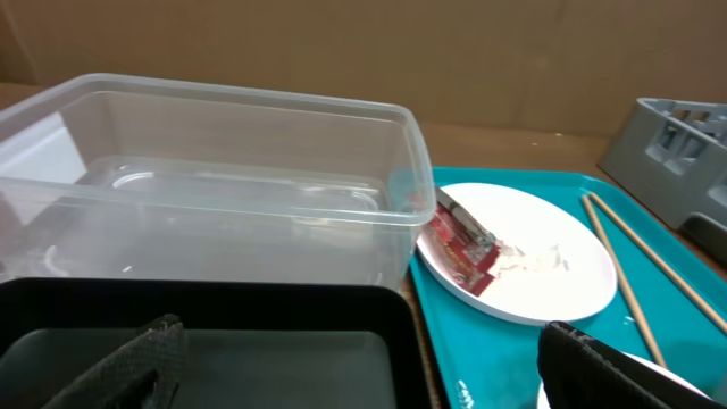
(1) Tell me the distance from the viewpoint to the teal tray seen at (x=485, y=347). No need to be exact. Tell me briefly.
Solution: Roughly 27 centimetres from the viewpoint.
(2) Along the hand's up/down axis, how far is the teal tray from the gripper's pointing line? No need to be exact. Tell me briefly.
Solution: Should be 14 centimetres down.
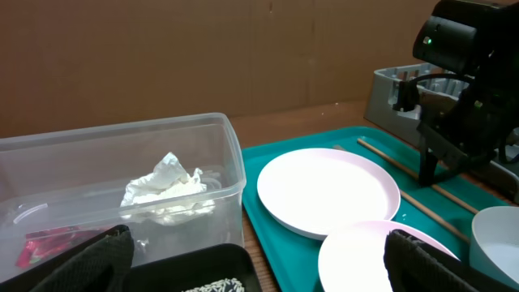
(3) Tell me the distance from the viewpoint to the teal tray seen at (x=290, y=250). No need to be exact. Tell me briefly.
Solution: Roughly 29 centimetres from the viewpoint.
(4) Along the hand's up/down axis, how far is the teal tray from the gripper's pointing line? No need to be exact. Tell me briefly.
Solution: Should be 16 centimetres down.
